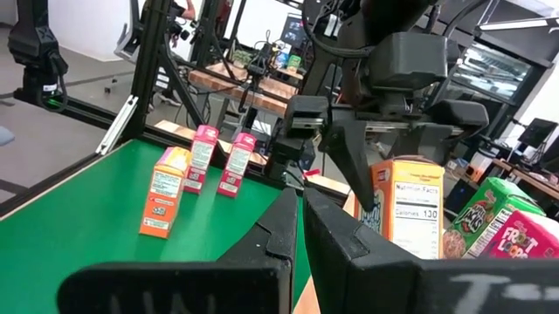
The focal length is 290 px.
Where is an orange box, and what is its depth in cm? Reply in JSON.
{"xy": [171, 166], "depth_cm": 39.5}
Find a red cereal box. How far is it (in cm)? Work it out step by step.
Location: (204, 140)
Opposite edges: (188, 191), (209, 126)
Span in pixels = √((209 − 188)² + (191 − 126)²) = 68 px
Actual span ≈ 13.6 cm
Distance = focal length × actual span / span in pixels = 290 × 13.6 / 68 = 58.0 cm
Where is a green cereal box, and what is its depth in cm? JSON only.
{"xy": [500, 199], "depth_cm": 32.3}
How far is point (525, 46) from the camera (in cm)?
389.9
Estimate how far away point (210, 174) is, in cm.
66.9
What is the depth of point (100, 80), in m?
3.13
